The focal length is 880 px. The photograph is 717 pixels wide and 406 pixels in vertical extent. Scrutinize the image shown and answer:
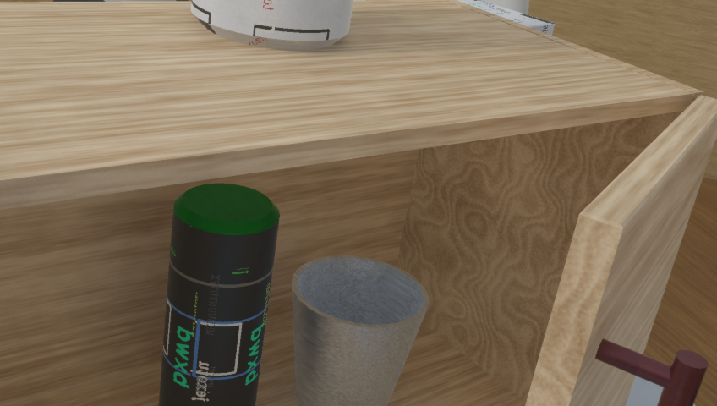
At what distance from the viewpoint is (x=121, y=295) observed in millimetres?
498

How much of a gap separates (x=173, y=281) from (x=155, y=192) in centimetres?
6.3

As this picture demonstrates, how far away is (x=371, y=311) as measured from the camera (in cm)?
54.2

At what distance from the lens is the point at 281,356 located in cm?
56.2

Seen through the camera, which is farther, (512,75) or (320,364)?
(320,364)

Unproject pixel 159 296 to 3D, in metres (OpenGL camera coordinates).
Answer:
(-0.116, -0.054, -0.515)

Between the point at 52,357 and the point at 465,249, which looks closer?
the point at 52,357

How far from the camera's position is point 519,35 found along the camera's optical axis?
501 mm

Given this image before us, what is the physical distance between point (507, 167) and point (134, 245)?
226mm

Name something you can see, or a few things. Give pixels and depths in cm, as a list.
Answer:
- cup [348,348]: 47.5 cm
- can [217,295]: 43.5 cm

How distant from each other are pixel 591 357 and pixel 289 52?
0.19m

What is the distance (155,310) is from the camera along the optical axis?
0.52 meters

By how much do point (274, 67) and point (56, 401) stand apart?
245 millimetres

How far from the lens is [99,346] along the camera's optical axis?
0.50 m

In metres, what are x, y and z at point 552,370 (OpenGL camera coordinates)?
(0.065, -0.056, -0.297)

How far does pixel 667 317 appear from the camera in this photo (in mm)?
2151

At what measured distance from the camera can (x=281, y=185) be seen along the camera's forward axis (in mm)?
538

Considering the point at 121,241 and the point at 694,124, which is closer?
the point at 694,124
